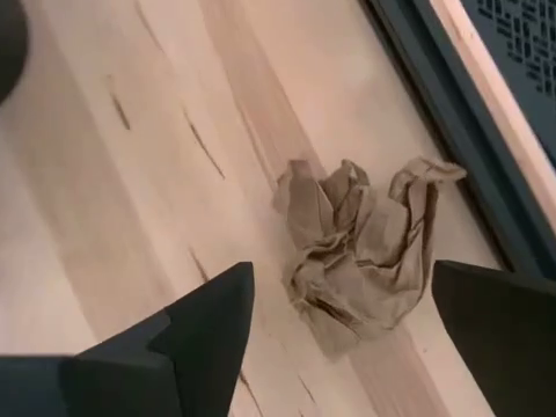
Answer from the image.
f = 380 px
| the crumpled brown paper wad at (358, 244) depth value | 16.3 cm |
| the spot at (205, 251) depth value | 18.0 cm |
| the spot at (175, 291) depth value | 18.0 cm |
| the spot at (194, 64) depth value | 18.7 cm |
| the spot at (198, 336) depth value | 6.3 cm |
